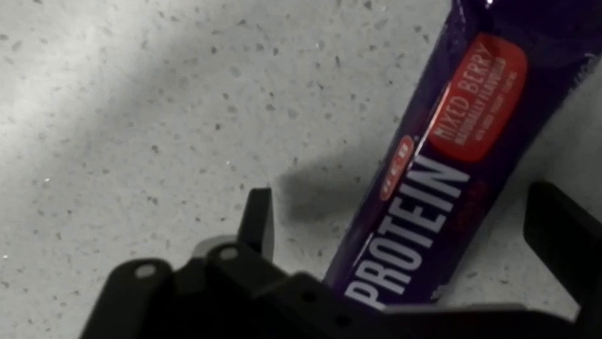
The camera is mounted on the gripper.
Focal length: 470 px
what's the gap in depth from the bar near (481,123) to the table near (87,149)
(Unit: inches)

The table near (87,149) is 1.6 in farther back.

Checking: how far is the table near (87,149) from the bar near (481,123)? (Unit: inches)

They're about 5.3 in apart.

Estimate how far from the lens the point at (428,226) is. (Unit: inches)

The depth is 5.7 in.

Which is nearest the camera out of the point at (351,320) and the point at (295,190)?

I'd say the point at (351,320).

Please compute the straight-line distance between the point at (175,153) and the point at (280,156). (Unit: inches)

approx 1.5 in

